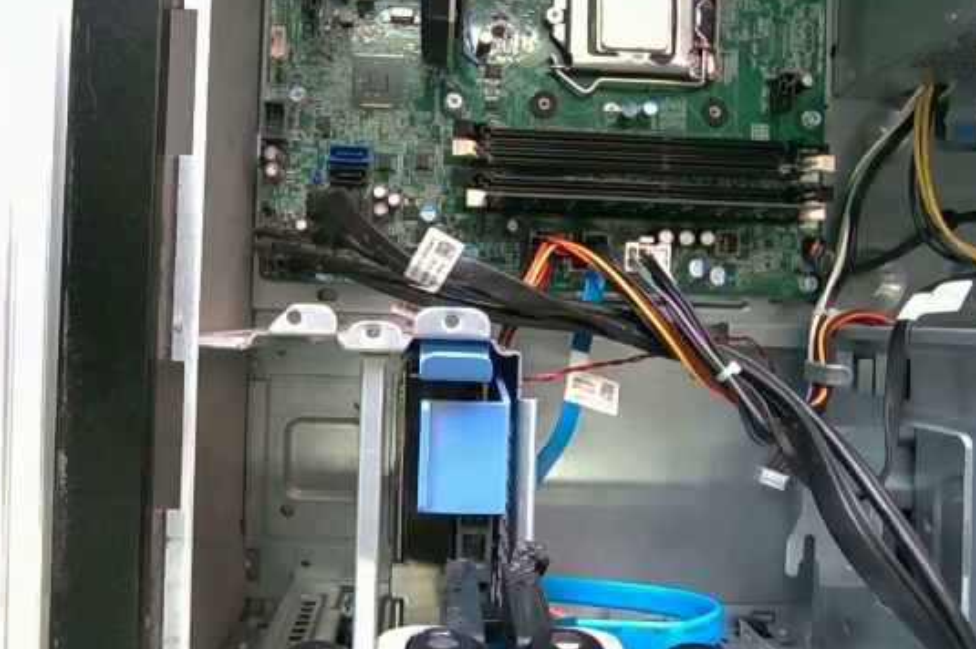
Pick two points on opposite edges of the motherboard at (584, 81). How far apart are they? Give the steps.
Real span ≈ 24.4 cm
Opposite edges: (263, 81), (825, 81)
Span in the image = 825 − 263 = 562 px
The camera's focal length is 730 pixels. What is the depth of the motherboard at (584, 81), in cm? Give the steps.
Depth = focal length × real span / span in the image = 730 × 24.4 / 562 = 31.7 cm
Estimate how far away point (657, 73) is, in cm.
30.8
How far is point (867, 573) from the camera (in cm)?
20.8
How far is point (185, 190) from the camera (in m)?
0.155
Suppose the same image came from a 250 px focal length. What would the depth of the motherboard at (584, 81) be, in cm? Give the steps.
Depth = focal length × real span / span in the image = 250 × 24.4 / 562 = 10.9 cm
